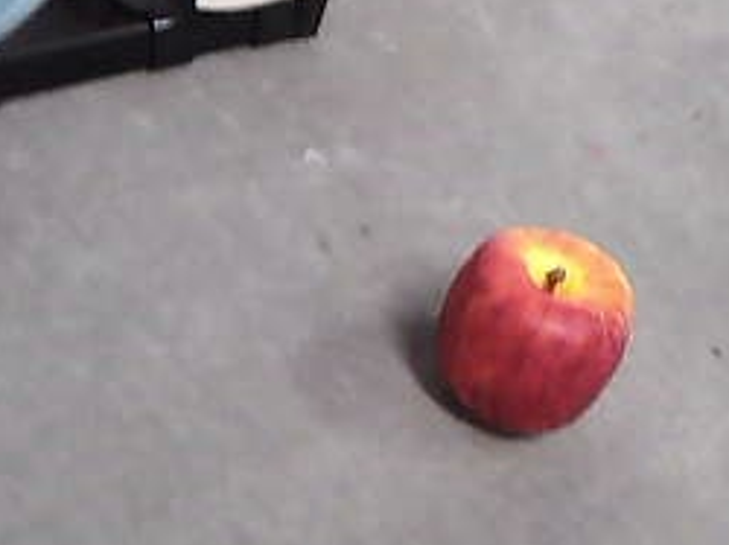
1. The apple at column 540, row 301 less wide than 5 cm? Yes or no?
No
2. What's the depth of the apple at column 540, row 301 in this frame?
47.2 cm
